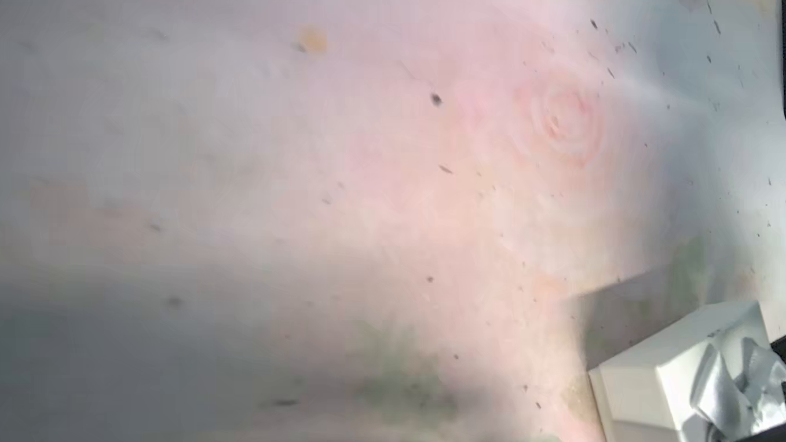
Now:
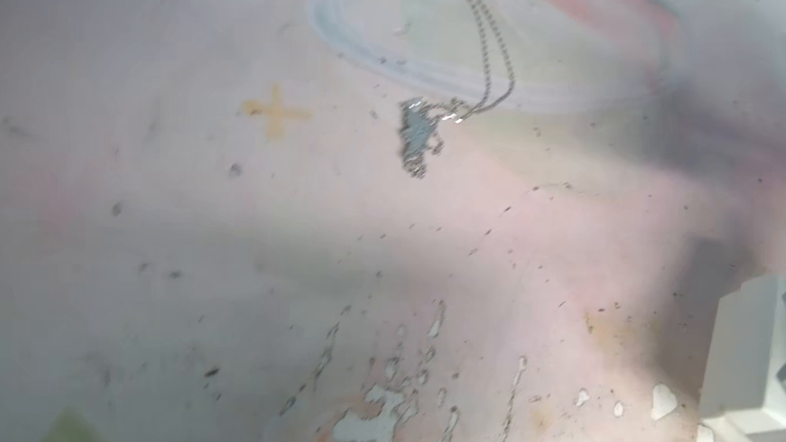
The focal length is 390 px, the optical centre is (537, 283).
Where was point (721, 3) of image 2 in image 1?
out of view
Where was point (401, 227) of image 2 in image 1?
out of view
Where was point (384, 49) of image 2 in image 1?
out of view
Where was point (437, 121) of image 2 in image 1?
out of view
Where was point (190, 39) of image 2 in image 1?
out of view
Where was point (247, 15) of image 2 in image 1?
out of view
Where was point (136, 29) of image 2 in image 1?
out of view
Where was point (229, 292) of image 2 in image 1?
out of view
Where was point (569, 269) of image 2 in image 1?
out of view
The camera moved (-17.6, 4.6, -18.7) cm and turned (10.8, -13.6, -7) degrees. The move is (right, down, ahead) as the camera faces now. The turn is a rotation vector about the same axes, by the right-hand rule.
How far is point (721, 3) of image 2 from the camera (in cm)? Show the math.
Same point in image 1: out of view, so can't triangulate
Depth ≈ 34.1 cm
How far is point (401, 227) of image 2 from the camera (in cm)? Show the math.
Same point in image 1: out of view, so can't triangulate
Depth ≈ 17.5 cm
